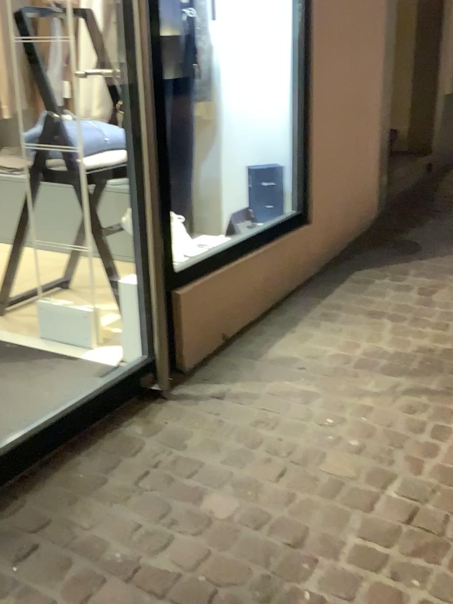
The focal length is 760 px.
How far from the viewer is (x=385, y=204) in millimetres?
4688

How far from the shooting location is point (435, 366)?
2.76m

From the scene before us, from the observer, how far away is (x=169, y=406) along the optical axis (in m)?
2.54

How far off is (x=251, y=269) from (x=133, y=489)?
1.30m

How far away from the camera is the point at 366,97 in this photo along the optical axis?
4.10 metres

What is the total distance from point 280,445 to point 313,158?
1.69 m

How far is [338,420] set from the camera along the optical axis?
245 cm

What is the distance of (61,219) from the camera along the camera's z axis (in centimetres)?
481

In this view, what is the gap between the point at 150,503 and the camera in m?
2.05

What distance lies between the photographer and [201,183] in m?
4.09

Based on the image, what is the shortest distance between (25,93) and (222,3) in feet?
5.35

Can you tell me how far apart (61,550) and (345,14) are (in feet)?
9.36

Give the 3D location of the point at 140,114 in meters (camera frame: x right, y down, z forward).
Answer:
(-0.27, -0.59, 2.41)

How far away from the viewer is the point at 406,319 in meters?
3.15

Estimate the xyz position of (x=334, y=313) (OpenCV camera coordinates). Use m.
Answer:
(0.46, 0.05, 3.26)

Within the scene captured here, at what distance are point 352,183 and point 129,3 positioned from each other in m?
2.01

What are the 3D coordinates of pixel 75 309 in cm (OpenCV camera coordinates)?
(-64, 3, 326)

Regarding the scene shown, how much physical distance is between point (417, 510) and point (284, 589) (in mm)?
463
